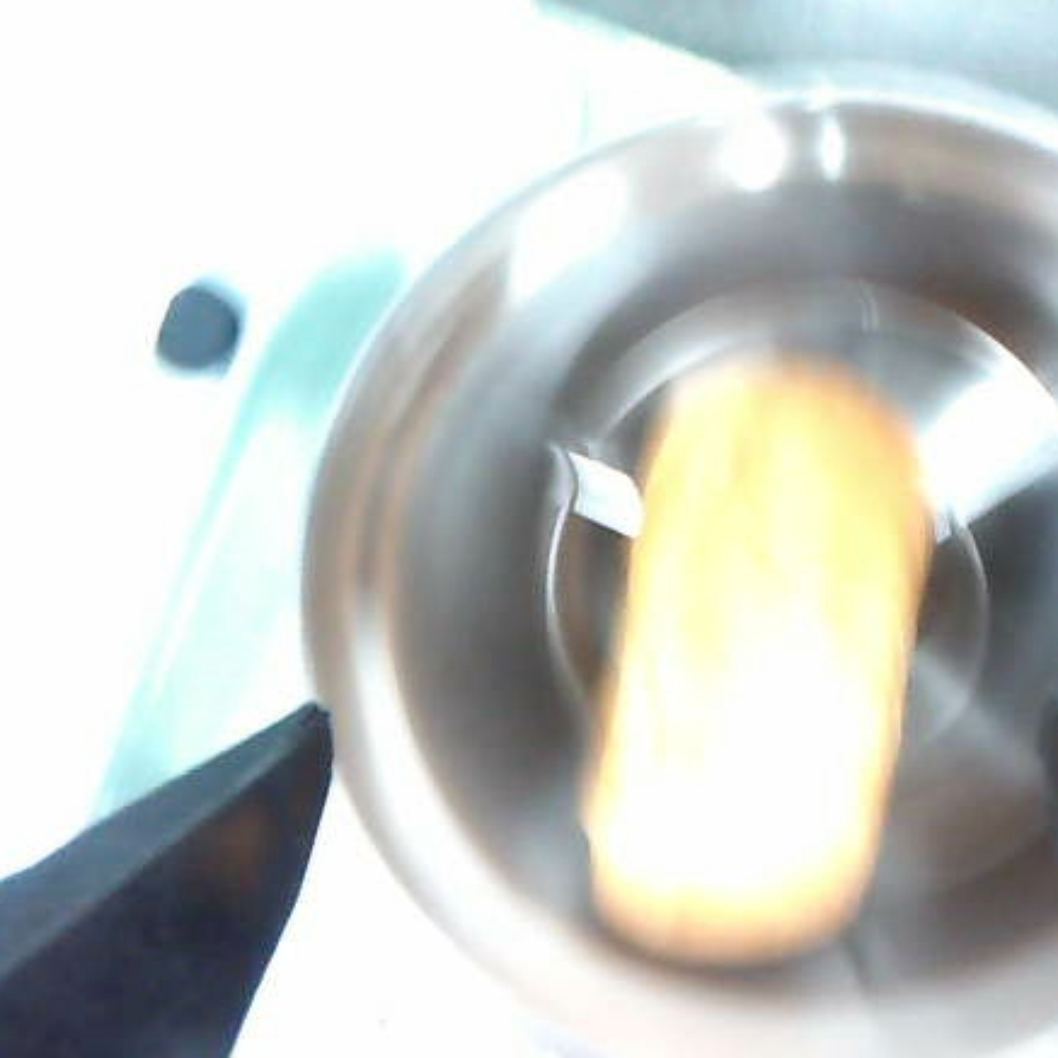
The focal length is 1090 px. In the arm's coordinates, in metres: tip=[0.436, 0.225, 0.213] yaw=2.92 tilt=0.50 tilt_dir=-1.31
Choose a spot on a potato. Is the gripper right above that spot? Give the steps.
Potato: pixel (759, 647)
Where the gripper would land: (760, 688)
Offset right in the picture ≈ 0.000 m
Offset up in the picture ≈ 0.006 m
Picture right, in the arm's axes = (cos(yaw), sin(yaw)) = (cos(2.92), sin(2.92)) = (-0.976, 0.220)
Picture up, in the arm's axes = (-sin(yaw), cos(yaw)) = (-0.220, -0.976)
Move = offset right × picture right + offset up × picture up = 0.000 × (-0.976, 0.220) + 0.006 × (-0.220, -0.976) = (-0.001, -0.006) m
Target = tip + move = (0.436, 0.225) + (-0.001, -0.006) = (0.435, 0.219) m
Distance to move = √((-0.001)² + (-0.006)²) = 0.006 m
Lined up (within 0.02 m)? 0.006 < 0.02, so yes
